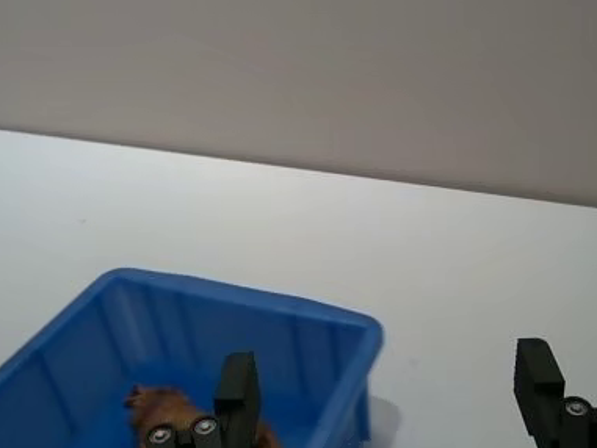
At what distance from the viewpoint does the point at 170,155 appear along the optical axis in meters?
0.67

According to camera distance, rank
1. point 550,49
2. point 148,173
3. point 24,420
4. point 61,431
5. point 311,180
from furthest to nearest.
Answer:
point 148,173, point 311,180, point 550,49, point 61,431, point 24,420

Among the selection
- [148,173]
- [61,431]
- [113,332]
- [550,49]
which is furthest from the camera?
[148,173]

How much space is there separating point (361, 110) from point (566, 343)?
279 mm

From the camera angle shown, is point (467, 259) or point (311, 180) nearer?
point (467, 259)

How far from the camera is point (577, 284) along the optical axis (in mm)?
435

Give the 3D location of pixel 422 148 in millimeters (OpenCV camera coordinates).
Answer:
(115, -70, 559)

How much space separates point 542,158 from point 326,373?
0.29 meters

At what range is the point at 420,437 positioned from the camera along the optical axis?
34.8 centimetres

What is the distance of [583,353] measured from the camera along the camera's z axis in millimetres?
382

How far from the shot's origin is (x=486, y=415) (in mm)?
354

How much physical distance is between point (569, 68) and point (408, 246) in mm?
191

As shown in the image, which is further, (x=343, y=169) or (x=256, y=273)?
(x=343, y=169)

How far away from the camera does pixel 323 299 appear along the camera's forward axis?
0.46 meters

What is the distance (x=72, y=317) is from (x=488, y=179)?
0.36 metres

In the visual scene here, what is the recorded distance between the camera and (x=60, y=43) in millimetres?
667

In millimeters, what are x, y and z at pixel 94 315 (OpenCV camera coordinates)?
(-117, 53, 376)

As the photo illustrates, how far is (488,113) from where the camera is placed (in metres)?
0.51

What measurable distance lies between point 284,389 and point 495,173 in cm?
28.6

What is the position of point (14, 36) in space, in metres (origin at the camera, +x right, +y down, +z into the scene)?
(-0.301, -0.201, 0.688)

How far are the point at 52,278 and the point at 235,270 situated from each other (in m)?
0.15

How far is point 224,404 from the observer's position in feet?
0.53

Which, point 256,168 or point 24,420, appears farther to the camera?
point 256,168
